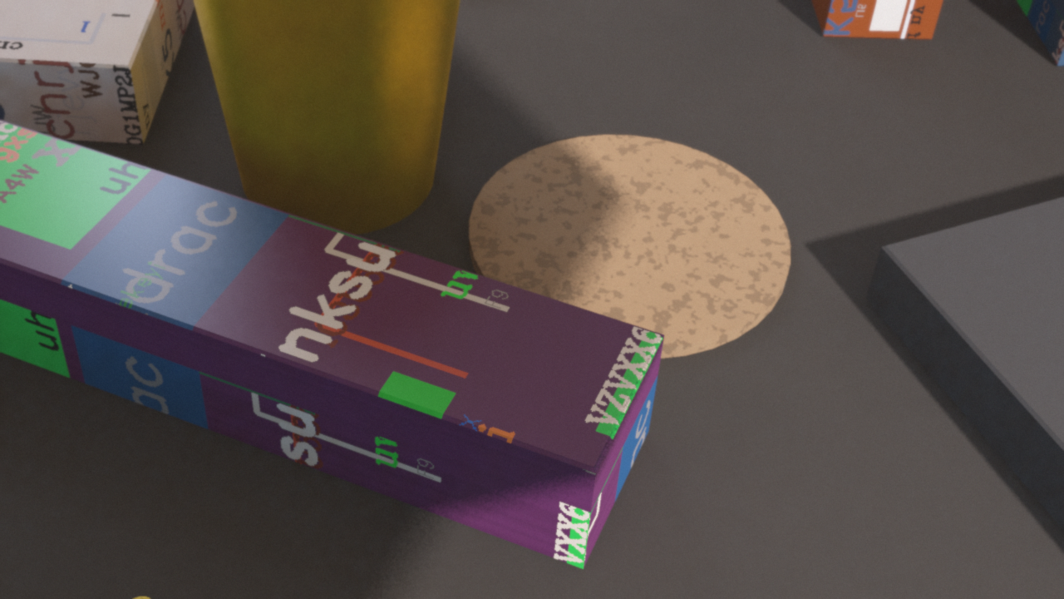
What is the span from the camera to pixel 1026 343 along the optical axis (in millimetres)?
342

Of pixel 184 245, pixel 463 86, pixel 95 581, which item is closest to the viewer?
pixel 95 581

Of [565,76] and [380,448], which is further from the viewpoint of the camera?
[565,76]

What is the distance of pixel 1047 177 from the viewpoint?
0.424 meters

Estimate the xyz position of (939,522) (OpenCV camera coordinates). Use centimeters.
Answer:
(9.5, 5.2, 32.7)

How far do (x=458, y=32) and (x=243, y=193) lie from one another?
10.5 centimetres

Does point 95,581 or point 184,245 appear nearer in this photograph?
point 95,581

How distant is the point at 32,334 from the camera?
33.8cm

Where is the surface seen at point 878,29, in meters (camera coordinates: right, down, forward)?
(0.116, -0.091, 0.471)

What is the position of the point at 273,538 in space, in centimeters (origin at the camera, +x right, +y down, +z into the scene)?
(-5.8, 5.3, 31.3)

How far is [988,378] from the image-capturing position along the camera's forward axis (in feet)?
1.109

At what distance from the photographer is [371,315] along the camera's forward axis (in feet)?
1.039

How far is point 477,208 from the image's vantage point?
0.393 meters

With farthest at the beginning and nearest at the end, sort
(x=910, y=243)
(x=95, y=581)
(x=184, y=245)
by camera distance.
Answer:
(x=910, y=243)
(x=184, y=245)
(x=95, y=581)

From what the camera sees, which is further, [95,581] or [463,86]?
[463,86]

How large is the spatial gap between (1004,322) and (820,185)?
84 millimetres

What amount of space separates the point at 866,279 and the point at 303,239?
156 millimetres

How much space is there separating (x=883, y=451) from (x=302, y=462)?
0.459 feet

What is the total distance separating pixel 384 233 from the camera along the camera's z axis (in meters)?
0.390

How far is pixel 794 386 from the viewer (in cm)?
35.6

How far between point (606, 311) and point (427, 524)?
0.263 ft

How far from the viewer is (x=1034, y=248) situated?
368mm
